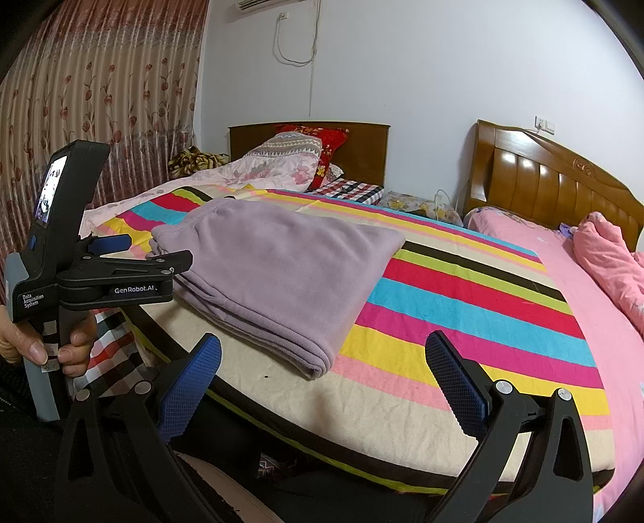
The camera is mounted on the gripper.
Is the pants at (282, 270) farther from the camera than the spot at (213, 308), or is it the other way around? The pants at (282, 270)
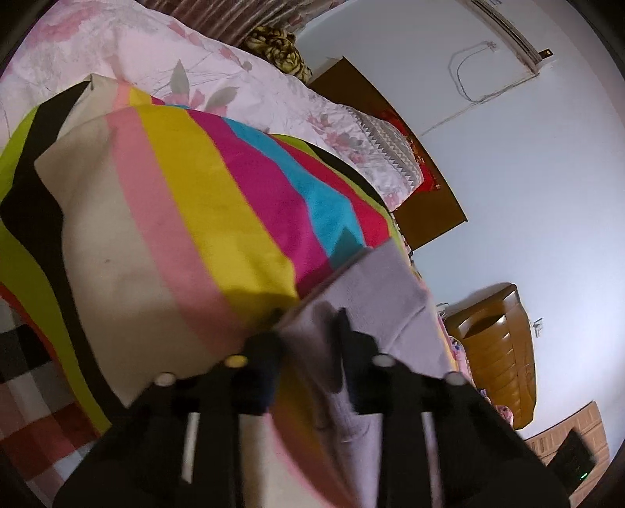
Is the pants at (375, 297) farther from the camera than the wooden cabinet at (431, 211), or is it the other way around? The wooden cabinet
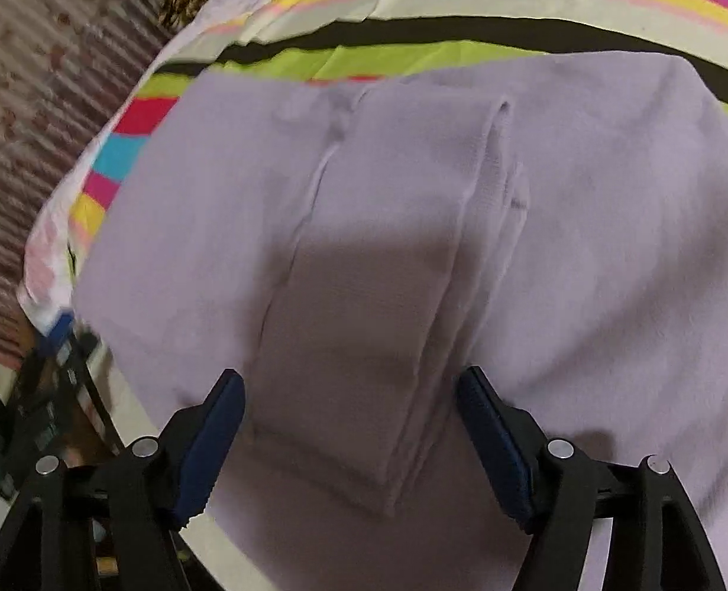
Is the spot at (514, 455) farther from the camera than the pants at (466, 224), or is it the other way around? The pants at (466, 224)
